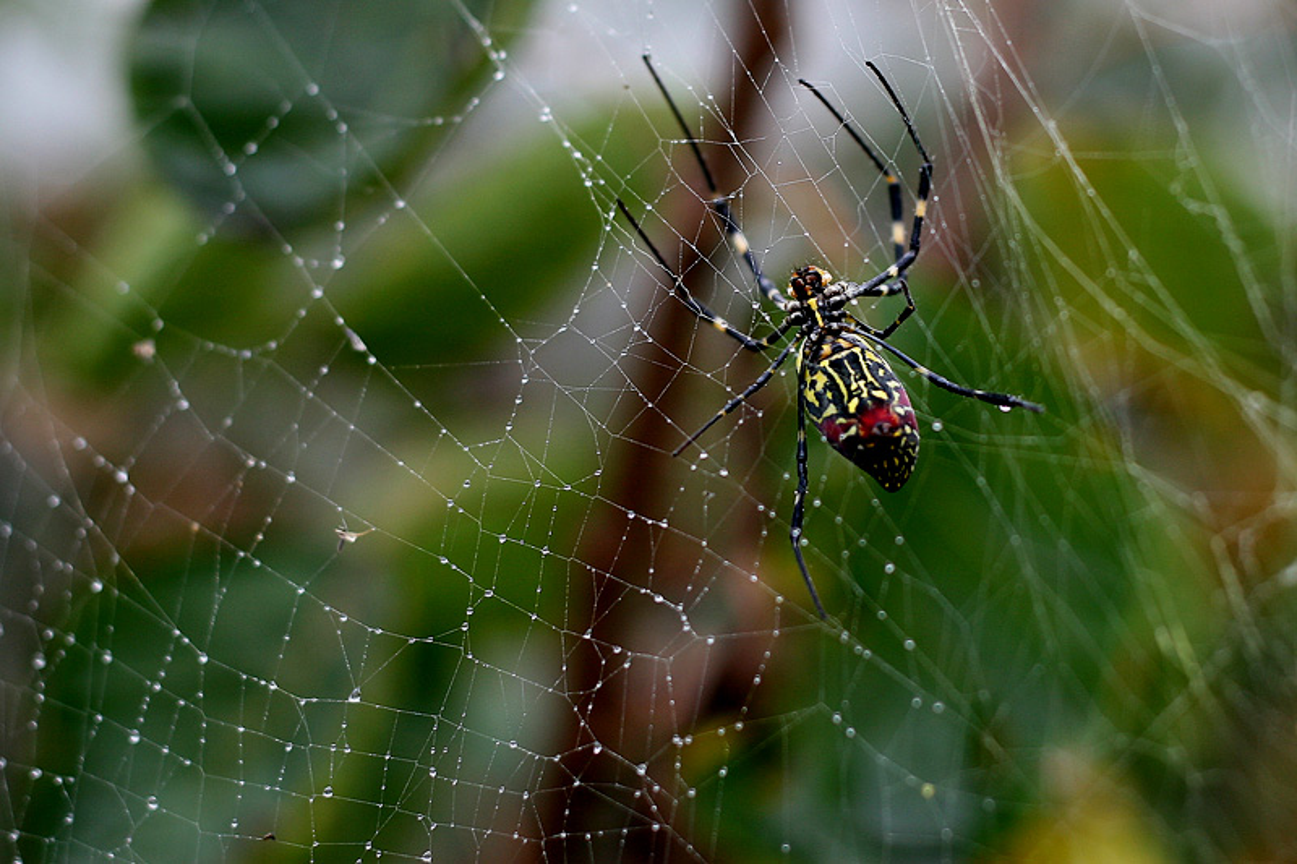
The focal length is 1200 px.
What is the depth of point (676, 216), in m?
0.155
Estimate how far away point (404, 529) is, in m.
0.146
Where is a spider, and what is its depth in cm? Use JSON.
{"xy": [835, 336], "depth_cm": 16.5}
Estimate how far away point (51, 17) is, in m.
0.159
